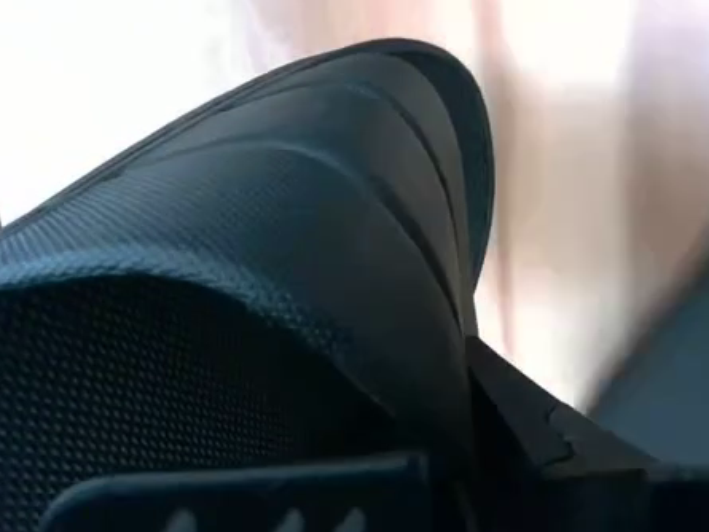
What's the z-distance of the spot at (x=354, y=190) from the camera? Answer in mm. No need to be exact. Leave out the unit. 82
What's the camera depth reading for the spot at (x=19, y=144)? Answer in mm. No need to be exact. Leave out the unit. 463
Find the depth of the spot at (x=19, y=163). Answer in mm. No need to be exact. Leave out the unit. 474
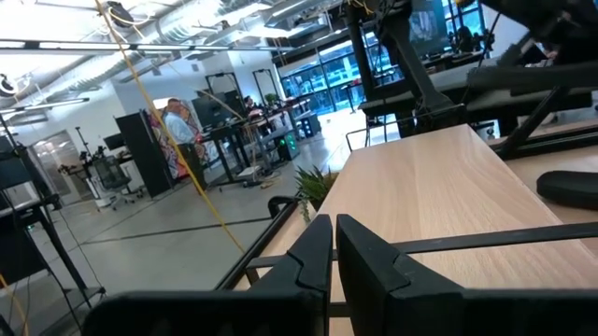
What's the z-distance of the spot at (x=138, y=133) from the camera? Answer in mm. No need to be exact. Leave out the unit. 5127
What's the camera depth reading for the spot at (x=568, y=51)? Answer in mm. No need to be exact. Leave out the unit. 420
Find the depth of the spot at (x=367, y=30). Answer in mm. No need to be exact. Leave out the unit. 1282
